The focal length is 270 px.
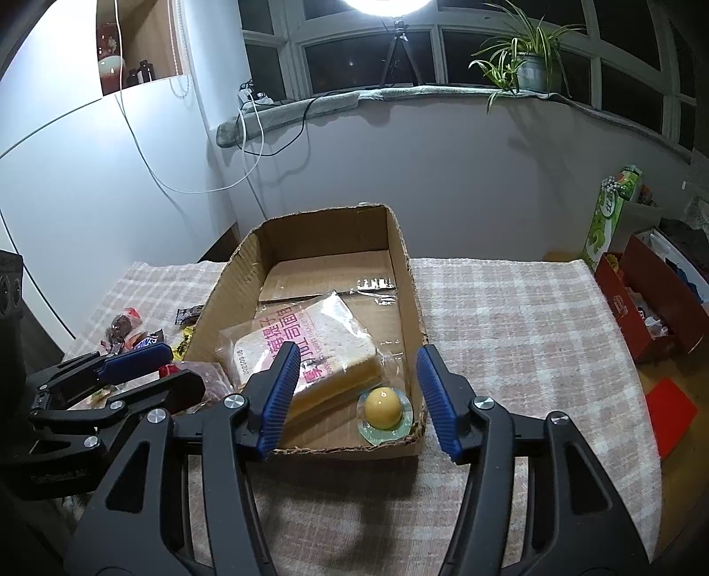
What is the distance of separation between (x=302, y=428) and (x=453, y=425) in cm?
13.8

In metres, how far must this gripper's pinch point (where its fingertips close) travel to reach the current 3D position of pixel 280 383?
0.047

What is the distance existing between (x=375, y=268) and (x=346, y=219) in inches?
2.59

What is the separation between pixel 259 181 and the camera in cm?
70.8

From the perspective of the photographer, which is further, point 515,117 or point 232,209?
point 232,209

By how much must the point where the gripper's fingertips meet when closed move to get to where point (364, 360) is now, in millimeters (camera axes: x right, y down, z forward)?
(4, 19, 51)

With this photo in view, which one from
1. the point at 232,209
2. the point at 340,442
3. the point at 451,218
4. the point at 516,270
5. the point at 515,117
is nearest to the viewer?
the point at 340,442

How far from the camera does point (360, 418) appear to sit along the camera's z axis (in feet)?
0.553

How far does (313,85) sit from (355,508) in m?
1.535

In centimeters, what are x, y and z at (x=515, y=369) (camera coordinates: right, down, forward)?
(12.9, 7.3, 18.6)

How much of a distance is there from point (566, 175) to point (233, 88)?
1.022 metres

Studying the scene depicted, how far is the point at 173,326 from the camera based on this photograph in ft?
0.940

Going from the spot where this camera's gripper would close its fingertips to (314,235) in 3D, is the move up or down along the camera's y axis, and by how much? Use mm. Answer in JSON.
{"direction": "up", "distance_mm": 89}

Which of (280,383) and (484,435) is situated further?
(280,383)

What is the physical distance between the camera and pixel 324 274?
311 mm

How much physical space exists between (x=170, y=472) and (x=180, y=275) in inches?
15.74

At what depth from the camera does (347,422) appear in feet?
0.573

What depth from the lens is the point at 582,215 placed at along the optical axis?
547 mm

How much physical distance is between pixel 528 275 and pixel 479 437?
0.853 feet

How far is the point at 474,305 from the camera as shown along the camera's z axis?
0.813ft

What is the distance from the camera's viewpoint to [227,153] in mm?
663

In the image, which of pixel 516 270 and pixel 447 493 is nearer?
pixel 447 493

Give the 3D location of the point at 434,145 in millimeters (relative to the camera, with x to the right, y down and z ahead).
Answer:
(180, -307, 556)

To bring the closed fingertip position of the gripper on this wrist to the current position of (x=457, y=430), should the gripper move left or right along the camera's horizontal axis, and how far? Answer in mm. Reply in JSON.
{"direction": "right", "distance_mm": 29}

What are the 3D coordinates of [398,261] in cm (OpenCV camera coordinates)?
(4.1, -1.7, 26.1)

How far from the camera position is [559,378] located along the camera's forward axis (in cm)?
16.7

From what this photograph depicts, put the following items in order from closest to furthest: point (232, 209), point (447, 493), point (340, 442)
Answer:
point (447, 493) → point (340, 442) → point (232, 209)
